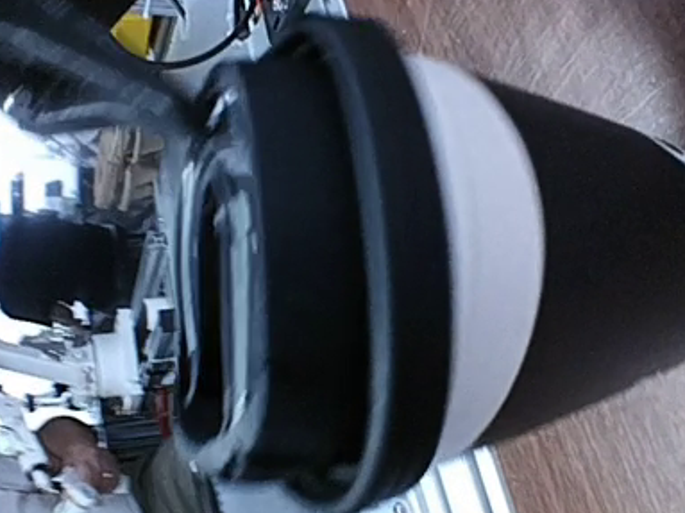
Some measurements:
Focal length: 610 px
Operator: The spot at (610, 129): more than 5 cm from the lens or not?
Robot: yes
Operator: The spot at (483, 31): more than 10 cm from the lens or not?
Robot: yes
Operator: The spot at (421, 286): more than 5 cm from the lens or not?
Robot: yes
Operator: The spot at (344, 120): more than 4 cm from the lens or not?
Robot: yes
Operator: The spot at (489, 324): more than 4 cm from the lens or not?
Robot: yes
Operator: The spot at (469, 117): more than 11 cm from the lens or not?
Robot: no
